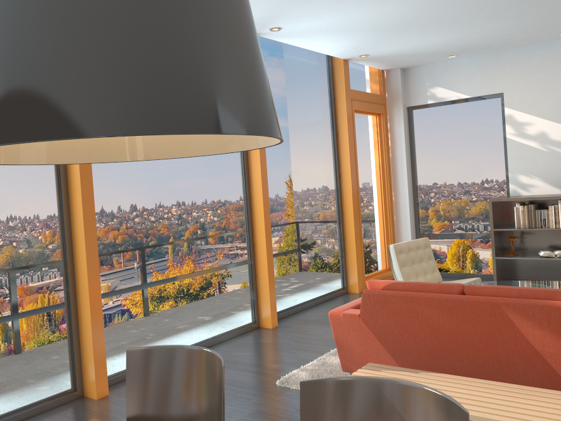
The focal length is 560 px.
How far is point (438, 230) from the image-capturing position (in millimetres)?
8484

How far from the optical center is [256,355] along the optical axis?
514cm

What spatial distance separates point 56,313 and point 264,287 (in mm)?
2389

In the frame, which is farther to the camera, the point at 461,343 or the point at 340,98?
the point at 340,98

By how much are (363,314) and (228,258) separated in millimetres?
2338

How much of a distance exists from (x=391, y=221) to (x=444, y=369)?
16.8 feet

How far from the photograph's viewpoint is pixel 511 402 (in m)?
2.88

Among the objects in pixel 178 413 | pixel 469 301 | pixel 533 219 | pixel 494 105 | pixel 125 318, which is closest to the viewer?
pixel 178 413

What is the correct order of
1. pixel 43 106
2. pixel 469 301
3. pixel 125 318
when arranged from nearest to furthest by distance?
pixel 43 106 → pixel 469 301 → pixel 125 318

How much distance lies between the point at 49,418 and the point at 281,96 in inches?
167

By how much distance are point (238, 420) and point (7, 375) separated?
165cm

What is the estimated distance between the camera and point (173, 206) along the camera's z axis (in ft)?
17.1

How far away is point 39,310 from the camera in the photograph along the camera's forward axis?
4109mm

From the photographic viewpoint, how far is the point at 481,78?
7871 millimetres

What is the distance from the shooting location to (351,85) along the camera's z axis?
787 centimetres

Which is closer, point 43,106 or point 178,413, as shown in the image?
point 43,106

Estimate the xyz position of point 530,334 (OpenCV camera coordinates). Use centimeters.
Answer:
(138, 68, 316)

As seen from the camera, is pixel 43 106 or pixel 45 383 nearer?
pixel 43 106

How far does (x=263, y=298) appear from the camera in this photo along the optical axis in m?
6.10

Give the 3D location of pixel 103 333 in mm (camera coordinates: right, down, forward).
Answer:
(-1362, 943, 4331)

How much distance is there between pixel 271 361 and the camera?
4930mm

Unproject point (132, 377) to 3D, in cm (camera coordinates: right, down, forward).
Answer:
(-54, 61, 206)

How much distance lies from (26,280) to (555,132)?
6542 mm
